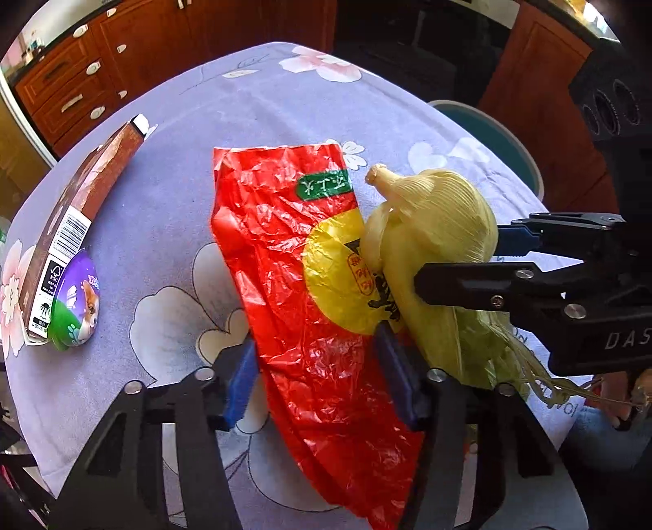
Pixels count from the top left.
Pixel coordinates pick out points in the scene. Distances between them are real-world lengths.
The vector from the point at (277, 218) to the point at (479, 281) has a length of 9.0 cm.
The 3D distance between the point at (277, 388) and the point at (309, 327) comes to 3.0 cm.
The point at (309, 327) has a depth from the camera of 10.6 cm.
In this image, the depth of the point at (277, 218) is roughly 11.2 cm.
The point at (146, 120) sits 14.5 cm from the camera.
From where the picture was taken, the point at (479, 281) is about 8.0 cm away.
